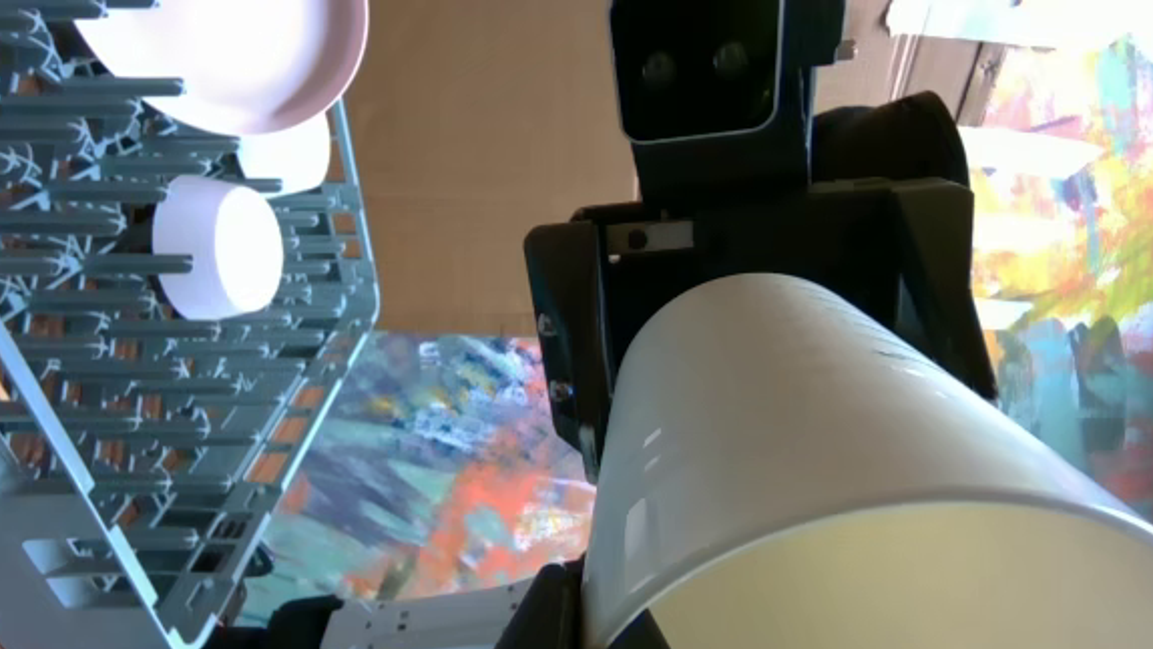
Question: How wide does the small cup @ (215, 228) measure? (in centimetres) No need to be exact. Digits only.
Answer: 10

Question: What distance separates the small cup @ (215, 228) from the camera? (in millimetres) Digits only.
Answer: 470

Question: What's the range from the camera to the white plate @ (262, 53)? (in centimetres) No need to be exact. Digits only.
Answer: 47

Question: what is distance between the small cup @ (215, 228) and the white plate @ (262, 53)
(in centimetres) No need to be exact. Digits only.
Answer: 13

